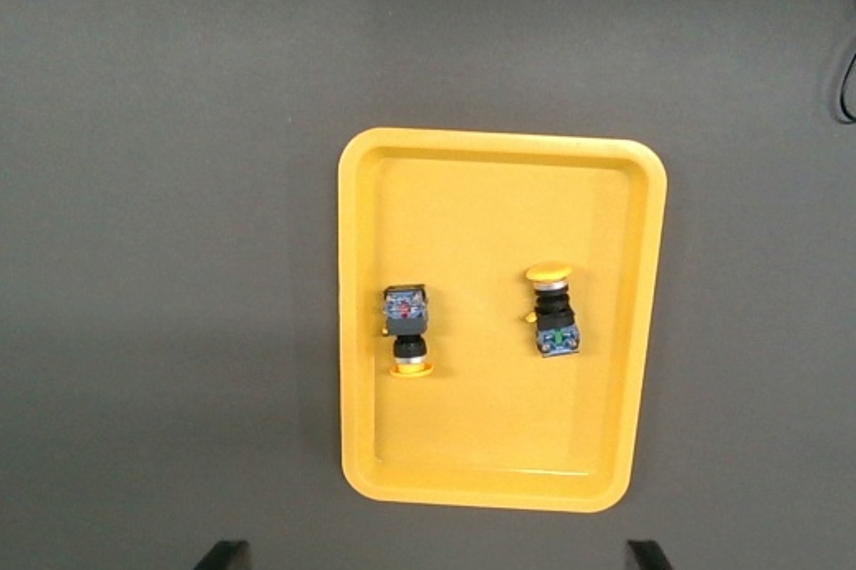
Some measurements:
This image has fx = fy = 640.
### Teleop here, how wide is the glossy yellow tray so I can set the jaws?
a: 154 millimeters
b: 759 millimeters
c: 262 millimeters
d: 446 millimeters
c

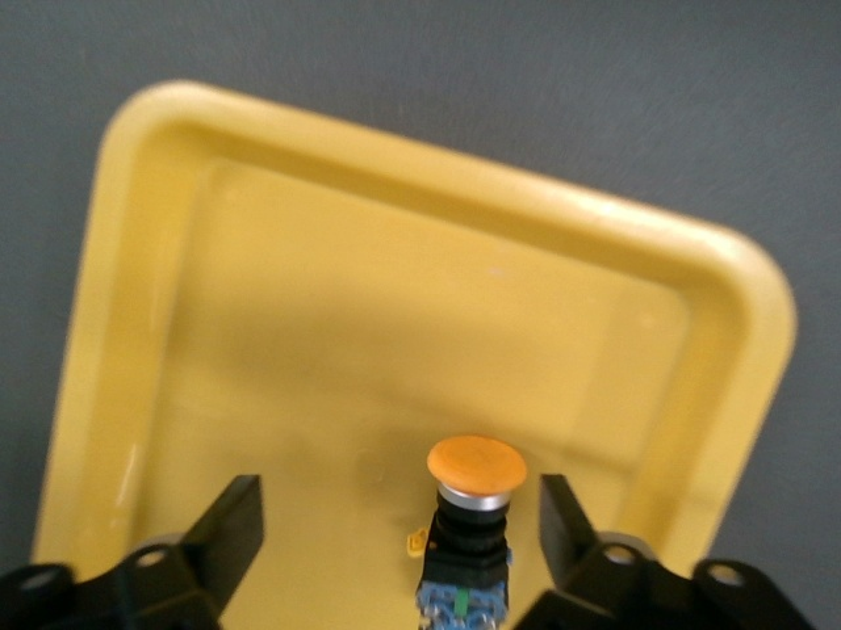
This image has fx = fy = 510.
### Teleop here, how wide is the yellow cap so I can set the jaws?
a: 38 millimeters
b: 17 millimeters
a

